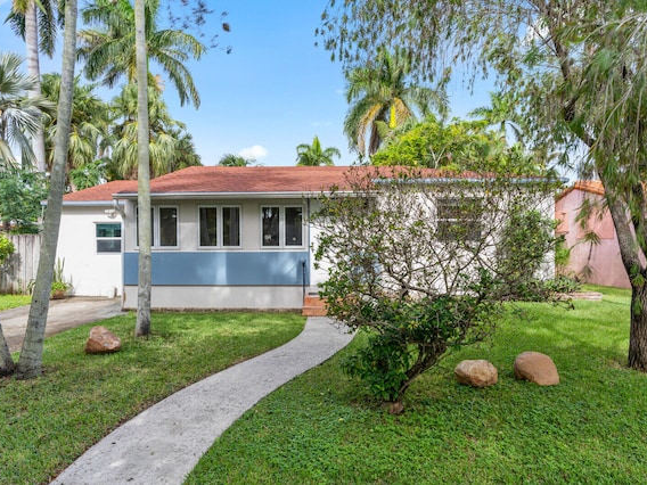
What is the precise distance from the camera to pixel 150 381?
15.7 feet

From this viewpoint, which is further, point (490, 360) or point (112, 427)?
point (490, 360)

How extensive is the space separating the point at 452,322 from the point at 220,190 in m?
7.48

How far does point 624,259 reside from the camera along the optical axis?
485cm

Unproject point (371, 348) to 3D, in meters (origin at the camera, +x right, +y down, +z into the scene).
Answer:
(0.48, 1.05, 3.66)

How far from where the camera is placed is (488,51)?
5.18 meters

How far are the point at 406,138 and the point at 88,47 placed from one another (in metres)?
16.3

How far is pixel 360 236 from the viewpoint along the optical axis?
3762mm

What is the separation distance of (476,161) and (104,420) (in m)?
4.79

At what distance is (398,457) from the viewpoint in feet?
9.81

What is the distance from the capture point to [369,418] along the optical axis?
366cm

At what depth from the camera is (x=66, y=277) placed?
492 inches

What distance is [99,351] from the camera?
5.83 metres

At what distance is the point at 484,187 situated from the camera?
3941mm

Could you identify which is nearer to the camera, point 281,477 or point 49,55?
point 281,477

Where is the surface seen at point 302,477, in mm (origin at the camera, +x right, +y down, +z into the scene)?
(-154, 1745, 2757)

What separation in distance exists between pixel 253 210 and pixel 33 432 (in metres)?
6.99

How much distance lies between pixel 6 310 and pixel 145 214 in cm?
625

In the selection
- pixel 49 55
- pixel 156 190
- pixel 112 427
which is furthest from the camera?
pixel 49 55

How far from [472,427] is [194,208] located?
27.9 feet

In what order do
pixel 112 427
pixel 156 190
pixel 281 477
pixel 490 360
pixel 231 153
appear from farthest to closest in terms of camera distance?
pixel 231 153 > pixel 156 190 > pixel 490 360 > pixel 112 427 > pixel 281 477

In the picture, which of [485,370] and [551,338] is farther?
[551,338]

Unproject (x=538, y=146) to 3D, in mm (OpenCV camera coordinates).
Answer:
(2703, -1211, 4625)
